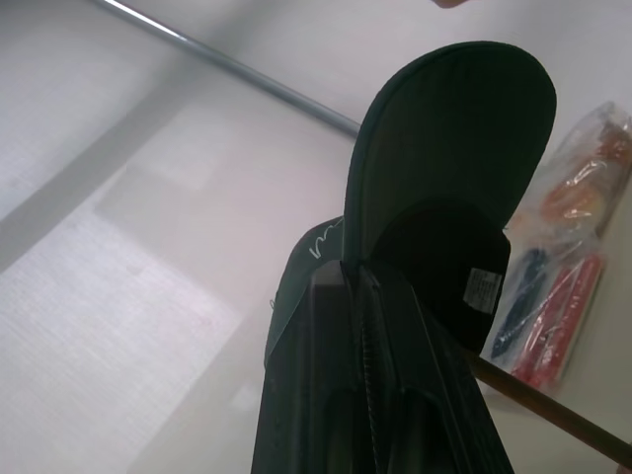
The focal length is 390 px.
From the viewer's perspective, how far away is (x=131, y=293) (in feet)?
2.226

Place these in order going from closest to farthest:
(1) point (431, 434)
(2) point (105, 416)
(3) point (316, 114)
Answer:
(1) point (431, 434)
(2) point (105, 416)
(3) point (316, 114)

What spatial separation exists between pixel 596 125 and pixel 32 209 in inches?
38.04

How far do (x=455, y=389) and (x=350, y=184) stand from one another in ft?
0.161

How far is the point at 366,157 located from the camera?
0.295 ft

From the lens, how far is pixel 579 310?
47.4cm

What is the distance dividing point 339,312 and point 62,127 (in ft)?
3.041

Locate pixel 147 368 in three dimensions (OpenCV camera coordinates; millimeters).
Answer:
(-284, 220, 650)

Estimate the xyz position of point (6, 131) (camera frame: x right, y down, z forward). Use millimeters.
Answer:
(-629, -217, 779)

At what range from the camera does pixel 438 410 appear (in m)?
0.059

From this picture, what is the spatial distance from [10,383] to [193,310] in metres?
0.289

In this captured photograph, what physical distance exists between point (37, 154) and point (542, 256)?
92.4 centimetres

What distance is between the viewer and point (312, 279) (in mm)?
80

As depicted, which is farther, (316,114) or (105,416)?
(316,114)

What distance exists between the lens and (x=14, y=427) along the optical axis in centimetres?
57.4

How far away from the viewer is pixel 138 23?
89.8 centimetres

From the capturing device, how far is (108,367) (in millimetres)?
628

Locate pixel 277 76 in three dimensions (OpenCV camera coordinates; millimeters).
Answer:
(-86, -363, 868)

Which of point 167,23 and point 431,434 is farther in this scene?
point 167,23

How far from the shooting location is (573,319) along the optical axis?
18.52 inches

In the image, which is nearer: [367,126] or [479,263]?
[367,126]

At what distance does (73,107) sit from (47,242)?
0.310 metres

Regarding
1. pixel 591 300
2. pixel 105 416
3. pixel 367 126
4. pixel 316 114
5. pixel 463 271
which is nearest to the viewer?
pixel 367 126
